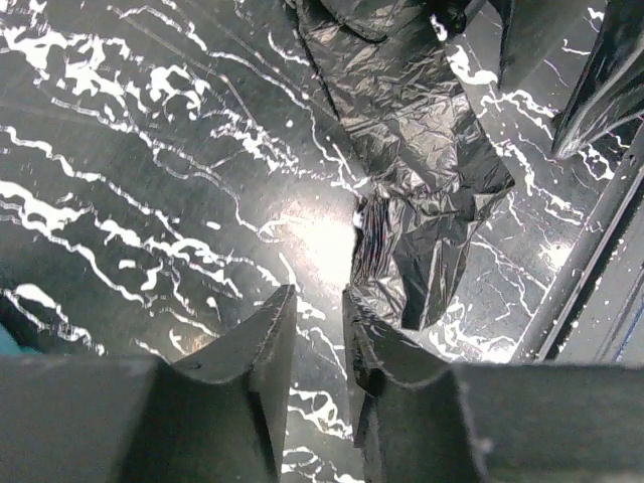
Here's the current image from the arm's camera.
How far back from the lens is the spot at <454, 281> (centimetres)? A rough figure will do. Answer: Maybe 33 centimetres.
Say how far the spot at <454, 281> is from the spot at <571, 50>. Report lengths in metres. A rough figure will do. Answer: Straight line: 0.27 metres.
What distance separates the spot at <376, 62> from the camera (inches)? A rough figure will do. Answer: About 13 inches from the camera.
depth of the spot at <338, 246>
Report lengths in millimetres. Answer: About 329 millimetres.
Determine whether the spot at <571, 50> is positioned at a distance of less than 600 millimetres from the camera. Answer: Yep.
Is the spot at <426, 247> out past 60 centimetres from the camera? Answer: Nope.
